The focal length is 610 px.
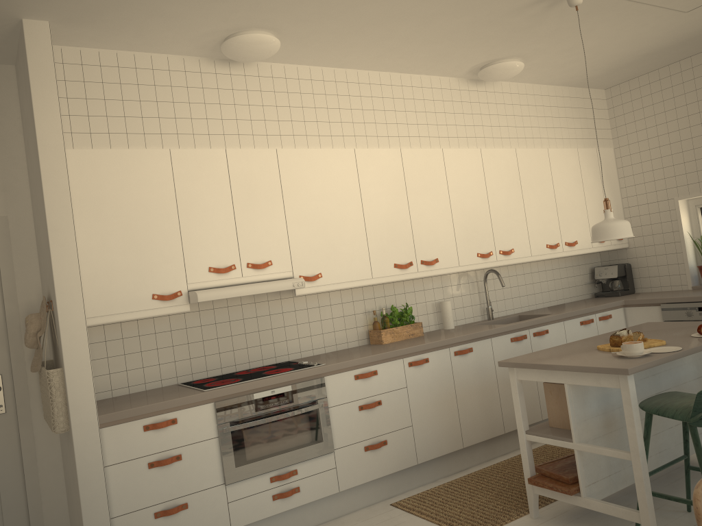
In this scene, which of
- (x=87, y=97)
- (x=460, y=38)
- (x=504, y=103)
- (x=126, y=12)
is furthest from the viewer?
(x=504, y=103)

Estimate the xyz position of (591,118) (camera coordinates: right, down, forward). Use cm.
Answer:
(224, -131, 568)

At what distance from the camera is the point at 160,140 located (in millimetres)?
3538

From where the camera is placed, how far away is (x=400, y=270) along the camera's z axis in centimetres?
433

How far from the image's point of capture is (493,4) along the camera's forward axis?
3545mm

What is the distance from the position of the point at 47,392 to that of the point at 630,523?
9.79 feet

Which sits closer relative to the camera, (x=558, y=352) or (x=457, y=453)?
(x=558, y=352)

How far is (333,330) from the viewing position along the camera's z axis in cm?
438

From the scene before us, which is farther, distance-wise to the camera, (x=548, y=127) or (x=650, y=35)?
(x=548, y=127)

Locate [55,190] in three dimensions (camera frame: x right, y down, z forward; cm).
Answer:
(-144, -33, 296)

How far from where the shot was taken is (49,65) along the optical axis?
9.84 ft

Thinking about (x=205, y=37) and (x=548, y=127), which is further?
(x=548, y=127)

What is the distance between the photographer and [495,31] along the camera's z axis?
397 centimetres

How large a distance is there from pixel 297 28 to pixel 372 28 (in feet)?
1.52

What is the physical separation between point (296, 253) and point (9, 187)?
1.68 m

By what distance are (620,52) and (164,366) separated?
4.10 meters

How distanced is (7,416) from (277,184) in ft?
6.64

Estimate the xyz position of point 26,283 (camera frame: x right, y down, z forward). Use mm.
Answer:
(-1810, 138, 3390)

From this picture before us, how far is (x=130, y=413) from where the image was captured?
305 cm

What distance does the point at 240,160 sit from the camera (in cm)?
378

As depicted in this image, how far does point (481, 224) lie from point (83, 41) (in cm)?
304

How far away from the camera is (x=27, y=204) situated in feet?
11.3

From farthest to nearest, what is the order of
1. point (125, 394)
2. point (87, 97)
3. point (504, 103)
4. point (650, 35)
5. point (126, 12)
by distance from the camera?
1. point (504, 103)
2. point (650, 35)
3. point (125, 394)
4. point (87, 97)
5. point (126, 12)
